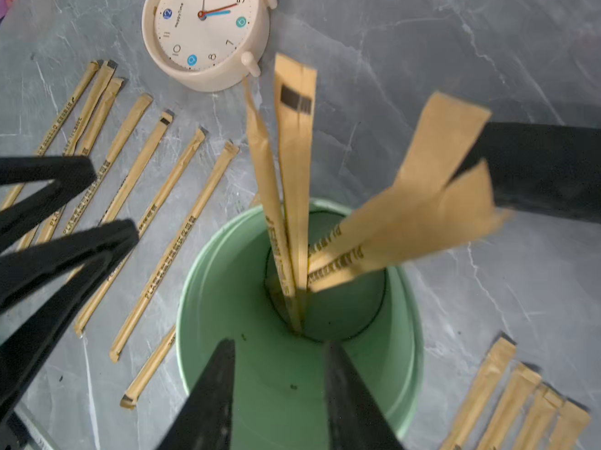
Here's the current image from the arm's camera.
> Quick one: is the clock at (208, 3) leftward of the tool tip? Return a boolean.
true
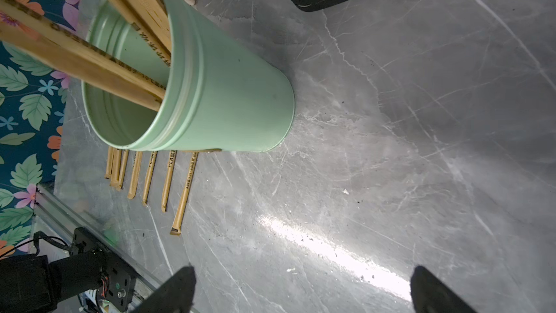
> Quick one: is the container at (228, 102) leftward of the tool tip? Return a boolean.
true
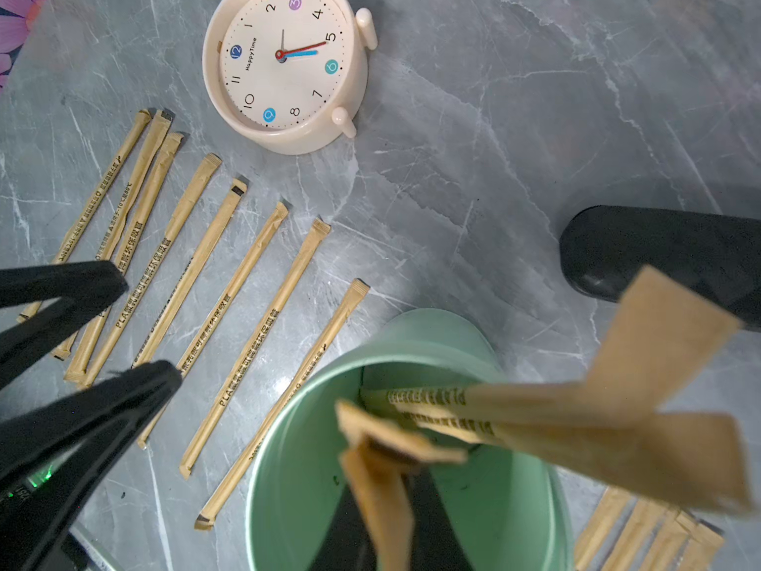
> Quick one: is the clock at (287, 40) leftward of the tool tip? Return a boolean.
true
